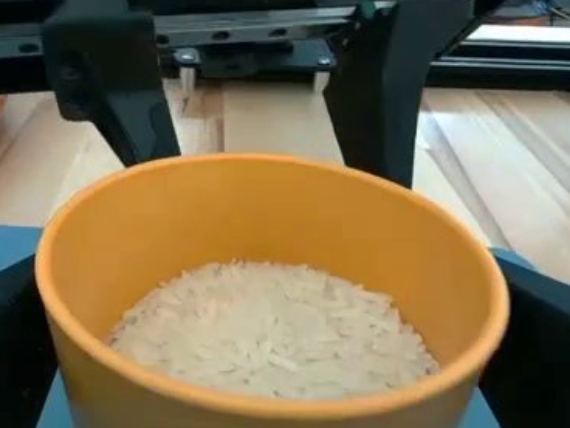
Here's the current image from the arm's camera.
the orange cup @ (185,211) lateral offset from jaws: 0.017 m left
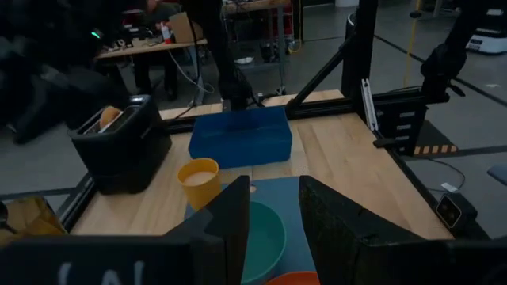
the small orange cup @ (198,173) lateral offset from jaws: 0.126 m left
